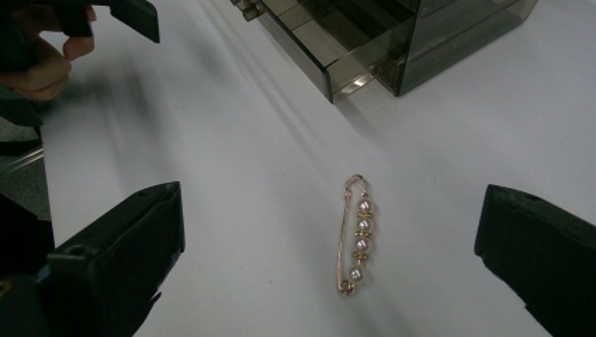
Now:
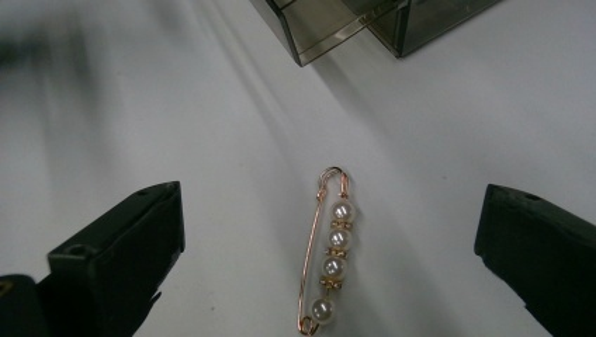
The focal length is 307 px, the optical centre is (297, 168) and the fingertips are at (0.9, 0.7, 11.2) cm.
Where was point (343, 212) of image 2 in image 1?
[366, 206]
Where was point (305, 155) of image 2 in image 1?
[332, 167]
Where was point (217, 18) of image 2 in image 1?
[252, 65]
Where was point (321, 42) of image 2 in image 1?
[346, 88]
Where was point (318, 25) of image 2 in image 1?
[340, 76]
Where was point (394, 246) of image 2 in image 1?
[404, 230]
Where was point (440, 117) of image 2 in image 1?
[431, 138]
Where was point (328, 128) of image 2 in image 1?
[348, 147]
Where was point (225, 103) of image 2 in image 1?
[265, 129]
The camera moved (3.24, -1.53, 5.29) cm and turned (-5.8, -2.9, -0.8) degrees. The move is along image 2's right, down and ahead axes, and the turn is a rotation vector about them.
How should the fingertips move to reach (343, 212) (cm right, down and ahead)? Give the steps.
In image 1: (366, 206)
Lens distortion: small
Corrected for the turn = (366, 206) rotated by (5.8, 2.9, 0.8) degrees = (382, 176)
Parallax in x = 382 − 343 = 39 px
Pixels from centre = 382 − 297 = 85 px
Depth = (focal length × move right − pixels from centre × move ahead) / parallax = (307 × 3.24 − 85 × 5.29) / 39 = (994.68 − 449.65) / 39 = 545.03 / 39 = 14.0 cm
Right of the camera = (x − centre x) × depth / focal length = (343 − 297) × 14.0 / 307 = 2.1 cm
Down from the camera = (y − centre y) × depth / focal length = (212 − 168) × 14.0 / 307 = 2.0 cm
Offset = (right, down, depth) − fingertips = (2.1, 2.0, 14.0) − (0.9, 0.7, 11.2) = (1.2, 1.3, 2.8) cm
Between the fingers? no
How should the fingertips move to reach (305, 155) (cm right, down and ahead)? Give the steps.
In image 1: (332, 167)
Lens distortion: small
Corrected for the turn = (332, 167) rotated by (5.8, 2.9, 0.8) degrees = (348, 136)
Parallax in x = 348 − 305 = 43 px
Pixels from centre = 348 − 297 = 51 px
Depth = (focal length × move right − pixels from centre × move ahead) / parallax = (307 × 3.24 − 51 × 5.29) / 43 = (994.68 − 269.79) / 43 = 724.89 / 43 = 16.9 cm
Right of the camera = (x − centre x) × depth / focal length = (305 − 297) × 16.9 / 307 = 0.4 cm
Down from the camera = (y − centre y) × depth / focal length = (155 − 168) × 16.9 / 307 = -0.7 cm
Offset = (right, down, depth) − fingertips = (0.4, -0.7, 16.9) − (0.9, 0.7, 11.2) = (-0.5, -1.4, 5.7) cm
Between the fingers? no
